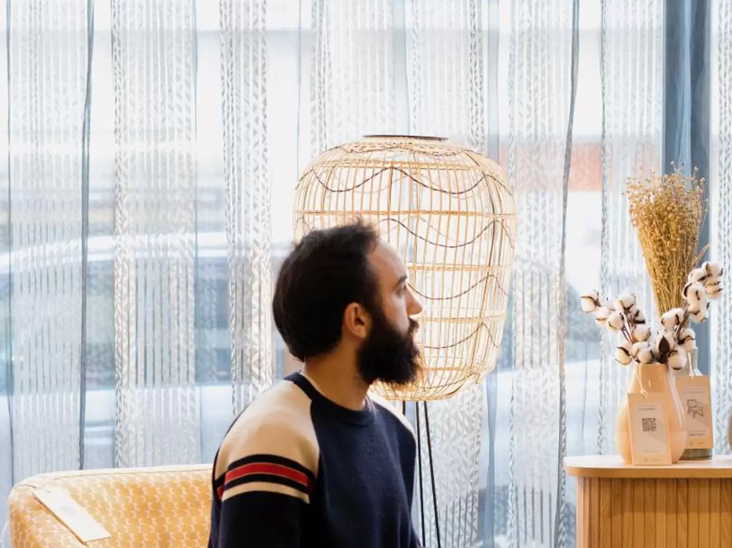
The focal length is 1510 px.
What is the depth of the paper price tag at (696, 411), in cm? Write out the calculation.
Endpoints: (691, 373), (699, 457)
Physical size ≈ 17.9 cm
Size in pixels = √((699 − 691)² + (457 − 373)²) = 84 px
Distance from the camera = focal length × physical size ÷ size in pixels = 1510 × 17.9 ÷ 84 = 321.8 cm
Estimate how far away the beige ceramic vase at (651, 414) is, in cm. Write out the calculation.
Endpoints: (652, 362), (652, 466)
Physical size ≈ 21.6 cm
Size in pixels = 466 − 362 = 104 px
Distance from the camera = focal length × physical size ÷ size in pixels = 1510 × 21.6 ÷ 104 = 313.6 cm
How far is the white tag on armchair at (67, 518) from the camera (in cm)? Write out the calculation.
Endpoints: (42, 487), (98, 540)
Physical size ≈ 14.4 cm
Size in pixels = √((98 − 42)² + (540 − 487)²) = 77 px
Distance from the camera = focal length × physical size ÷ size in pixels = 1510 × 14.4 ÷ 77 = 282.4 cm
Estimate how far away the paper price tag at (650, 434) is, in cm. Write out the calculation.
Endpoints: (647, 396), (652, 466)
Physical size ≈ 14.3 cm
Size in pixels = √((652 − 647)² + (466 − 396)²) = 70 px
Distance from the camera = focal length × physical size ÷ size in pixels = 1510 × 14.3 ÷ 70 = 308.5 cm
